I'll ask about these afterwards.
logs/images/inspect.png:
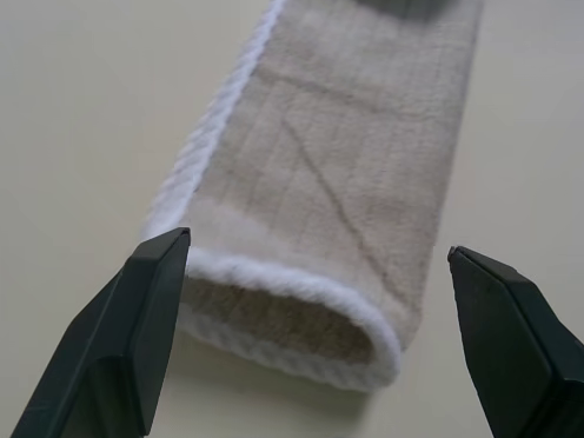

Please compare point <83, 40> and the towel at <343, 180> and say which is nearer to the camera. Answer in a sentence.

Between the towel at <343, 180> and point <83, 40>, the nearer to the camera turns out to be the towel at <343, 180>.

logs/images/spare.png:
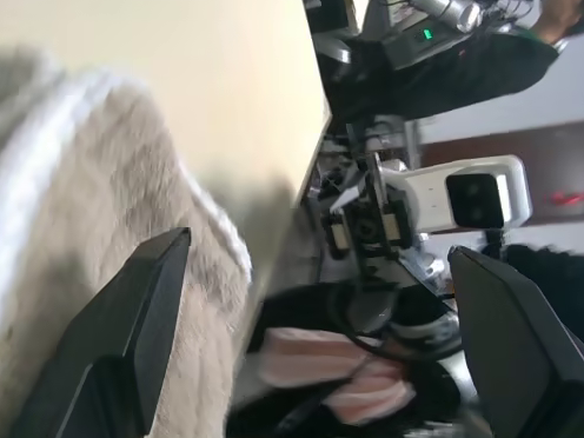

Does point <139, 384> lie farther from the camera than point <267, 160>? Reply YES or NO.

NO.

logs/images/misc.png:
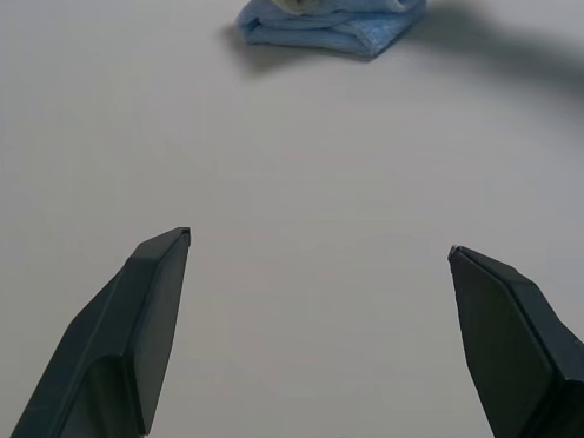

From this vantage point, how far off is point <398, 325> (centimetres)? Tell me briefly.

The picture puts point <398, 325> at a depth of 22.3 cm.

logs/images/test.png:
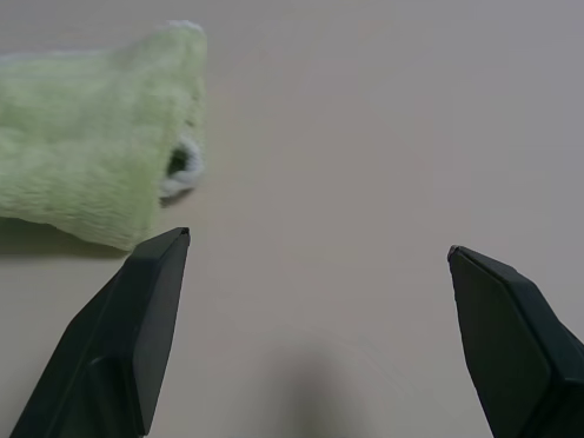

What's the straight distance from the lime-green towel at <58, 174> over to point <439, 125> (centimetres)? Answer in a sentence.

distance from the lime-green towel at <58, 174> to point <439, 125> is roughly 18.8 cm

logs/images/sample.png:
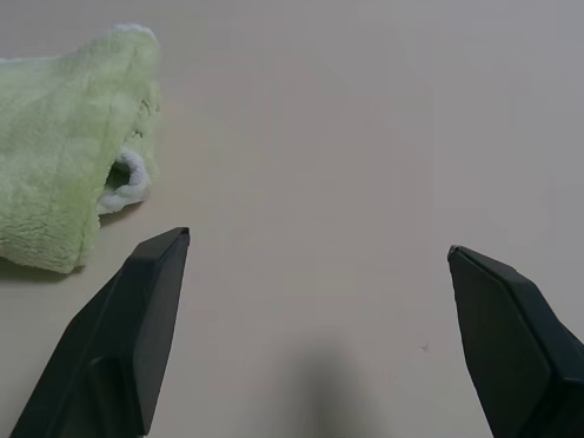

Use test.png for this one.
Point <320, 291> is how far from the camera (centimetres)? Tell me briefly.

The camera is separated from point <320, 291> by 18.7 cm.

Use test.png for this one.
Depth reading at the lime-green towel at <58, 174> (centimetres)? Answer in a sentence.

The scene depth at the lime-green towel at <58, 174> is 18.7 cm.

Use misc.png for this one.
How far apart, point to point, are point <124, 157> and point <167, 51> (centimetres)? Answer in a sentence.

A string stretched from point <124, 157> to point <167, 51> would measure 15.5 cm.

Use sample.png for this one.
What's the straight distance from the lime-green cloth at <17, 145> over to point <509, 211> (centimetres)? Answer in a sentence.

Going straight from the lime-green cloth at <17, 145> to point <509, 211> covers 20.6 cm.

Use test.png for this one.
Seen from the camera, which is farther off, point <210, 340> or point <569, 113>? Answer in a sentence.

Between point <210, 340> and point <569, 113>, the more distant from the lens is point <569, 113>.

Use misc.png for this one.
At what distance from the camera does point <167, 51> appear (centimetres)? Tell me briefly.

Looking through the camera, point <167, 51> is about 46.0 cm away.

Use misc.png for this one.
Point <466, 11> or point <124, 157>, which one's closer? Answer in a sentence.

Between point <124, 157> and point <466, 11>, the lens is nearest to point <124, 157>.

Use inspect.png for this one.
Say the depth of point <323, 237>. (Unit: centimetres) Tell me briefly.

The range from the camera to point <323, 237> is 19.2 cm.

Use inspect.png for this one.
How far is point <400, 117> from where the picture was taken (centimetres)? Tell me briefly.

Point <400, 117> sits 22.7 cm from the camera.

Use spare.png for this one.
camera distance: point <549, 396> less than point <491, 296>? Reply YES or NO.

YES.

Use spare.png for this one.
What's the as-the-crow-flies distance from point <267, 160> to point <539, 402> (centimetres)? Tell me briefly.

The distance separating point <267, 160> and point <539, 402> is roughly 33.5 cm.

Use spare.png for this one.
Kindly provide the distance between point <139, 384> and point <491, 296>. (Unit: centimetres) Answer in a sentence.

The actual distance between point <139, 384> and point <491, 296> is close to 7.4 cm.

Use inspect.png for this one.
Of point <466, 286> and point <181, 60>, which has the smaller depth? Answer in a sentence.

Point <466, 286> and point <181, 60> differ in depth, and the closer of them is point <466, 286>.

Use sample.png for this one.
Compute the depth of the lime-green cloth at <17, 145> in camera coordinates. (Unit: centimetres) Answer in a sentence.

Measured from the camera, the lime-green cloth at <17, 145> is 18.7 cm away.

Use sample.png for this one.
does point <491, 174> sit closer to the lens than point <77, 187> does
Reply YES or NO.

NO.

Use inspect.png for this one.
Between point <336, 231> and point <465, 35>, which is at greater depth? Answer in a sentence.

From the camera's viewpoint, the farther of point <336, 231> and point <465, 35> is point <465, 35>.

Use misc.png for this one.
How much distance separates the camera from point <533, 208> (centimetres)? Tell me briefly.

The scene depth at point <533, 208> is 26.2 cm.

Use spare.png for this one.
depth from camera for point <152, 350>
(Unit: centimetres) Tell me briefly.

Point <152, 350> has a depth from the camera of 9.2 cm.

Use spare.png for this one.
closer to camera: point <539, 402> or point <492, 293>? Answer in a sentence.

Between point <539, 402> and point <492, 293>, the one that comes first in depth is point <539, 402>.

